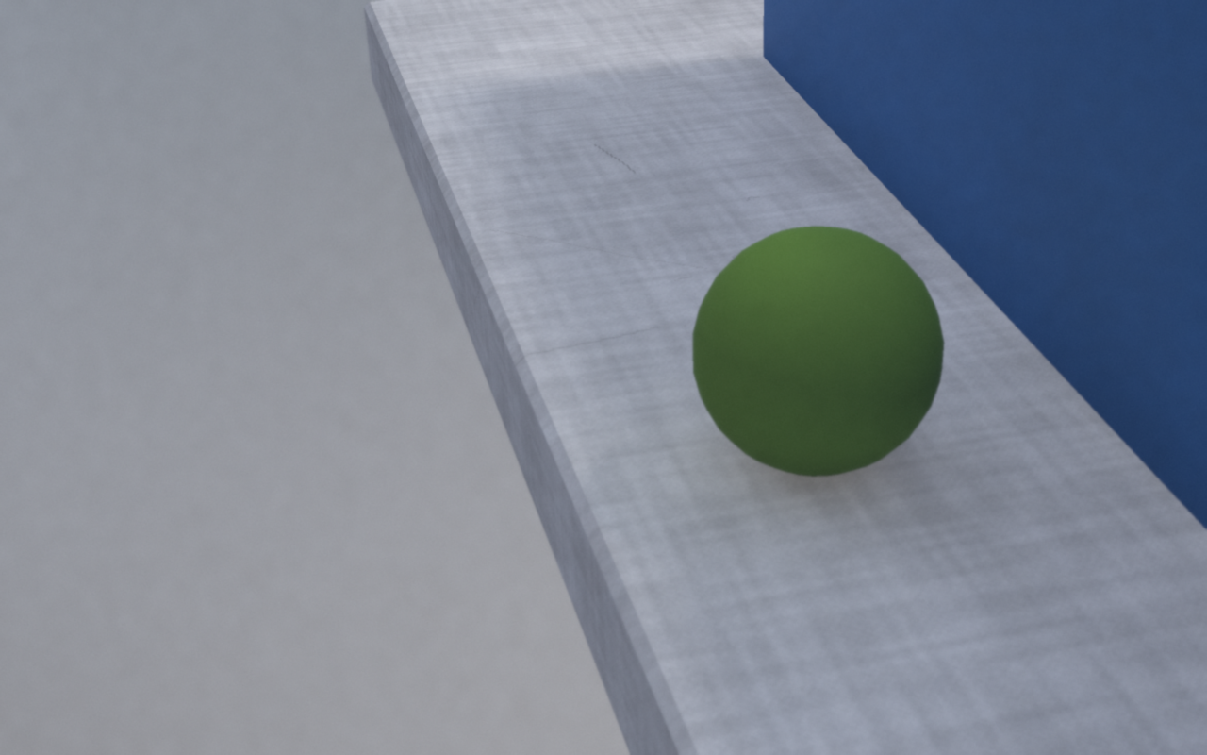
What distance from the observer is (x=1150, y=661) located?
0.781ft

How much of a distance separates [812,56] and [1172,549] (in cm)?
21.4

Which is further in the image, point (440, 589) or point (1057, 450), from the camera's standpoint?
point (440, 589)

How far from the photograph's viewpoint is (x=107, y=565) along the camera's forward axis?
1.898 metres

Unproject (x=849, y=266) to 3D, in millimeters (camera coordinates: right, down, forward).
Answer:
(40, -18, 263)

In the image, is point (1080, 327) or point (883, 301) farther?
point (1080, 327)

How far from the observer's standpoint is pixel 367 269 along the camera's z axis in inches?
101.71

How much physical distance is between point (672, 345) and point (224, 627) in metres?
1.547

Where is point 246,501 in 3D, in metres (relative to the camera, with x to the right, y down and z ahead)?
(-0.440, 0.153, 2.007)

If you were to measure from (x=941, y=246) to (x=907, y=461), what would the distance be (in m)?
0.092

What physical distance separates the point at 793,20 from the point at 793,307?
213 millimetres

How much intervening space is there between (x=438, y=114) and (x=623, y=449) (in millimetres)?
187

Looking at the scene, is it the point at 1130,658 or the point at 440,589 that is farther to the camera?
the point at 440,589

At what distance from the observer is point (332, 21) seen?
3.776 metres

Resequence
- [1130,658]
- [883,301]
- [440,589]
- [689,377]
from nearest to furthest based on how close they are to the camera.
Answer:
[1130,658] < [883,301] < [689,377] < [440,589]

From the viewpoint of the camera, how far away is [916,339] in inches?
10.37

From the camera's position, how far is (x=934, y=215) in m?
0.367

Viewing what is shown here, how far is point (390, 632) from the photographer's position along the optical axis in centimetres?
176.8

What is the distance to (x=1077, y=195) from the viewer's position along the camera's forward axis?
0.972ft

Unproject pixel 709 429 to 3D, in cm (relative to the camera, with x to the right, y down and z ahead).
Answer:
(2.0, 1.0, 29.9)

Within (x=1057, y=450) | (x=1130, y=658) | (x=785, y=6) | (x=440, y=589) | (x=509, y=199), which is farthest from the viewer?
(x=440, y=589)

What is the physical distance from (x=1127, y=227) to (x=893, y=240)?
93mm

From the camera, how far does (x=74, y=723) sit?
5.438 ft
